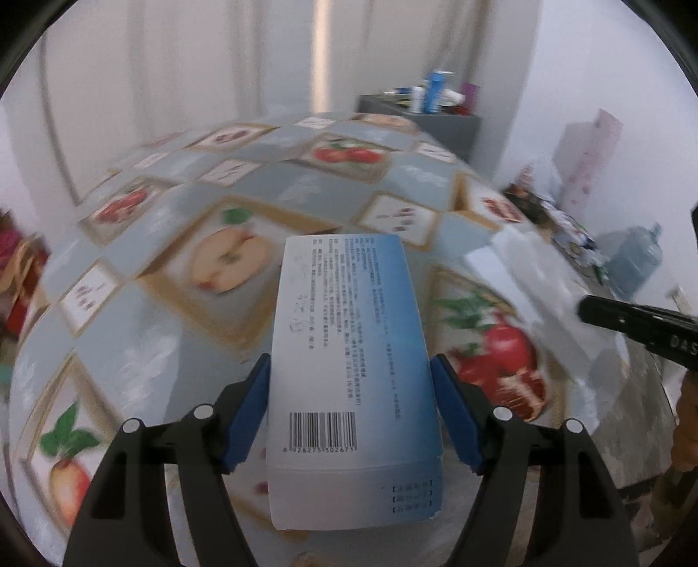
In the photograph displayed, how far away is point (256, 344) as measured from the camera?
0.486 feet

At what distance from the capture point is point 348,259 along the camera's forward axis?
5.74 inches

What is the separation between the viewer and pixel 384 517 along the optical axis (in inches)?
2.85

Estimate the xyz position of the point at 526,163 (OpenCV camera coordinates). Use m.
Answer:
(0.988, -0.727, 1.129)

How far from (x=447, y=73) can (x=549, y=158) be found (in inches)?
35.82

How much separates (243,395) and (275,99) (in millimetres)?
1095

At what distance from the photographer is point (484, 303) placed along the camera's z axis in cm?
18.0

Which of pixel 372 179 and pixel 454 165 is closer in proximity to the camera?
pixel 372 179

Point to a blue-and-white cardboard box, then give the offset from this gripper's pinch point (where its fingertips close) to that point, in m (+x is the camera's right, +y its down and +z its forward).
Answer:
[349,367], offset (0.000, -0.004, -0.020)

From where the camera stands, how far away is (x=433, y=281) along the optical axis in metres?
0.19

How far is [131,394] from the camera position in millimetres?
115

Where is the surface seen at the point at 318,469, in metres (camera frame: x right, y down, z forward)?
(-0.011, 0.065, 0.084)

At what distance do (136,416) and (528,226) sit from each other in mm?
396

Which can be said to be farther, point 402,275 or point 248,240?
point 248,240

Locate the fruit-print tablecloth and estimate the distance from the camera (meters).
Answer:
[175, 262], 0.182 meters

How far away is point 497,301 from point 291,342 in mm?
153

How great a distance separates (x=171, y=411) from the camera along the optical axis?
4.54 inches

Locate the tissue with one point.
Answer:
[537, 279]

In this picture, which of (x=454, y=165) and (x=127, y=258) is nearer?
(x=127, y=258)

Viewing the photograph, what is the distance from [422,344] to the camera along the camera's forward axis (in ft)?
0.39

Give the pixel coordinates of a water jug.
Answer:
(633,262)
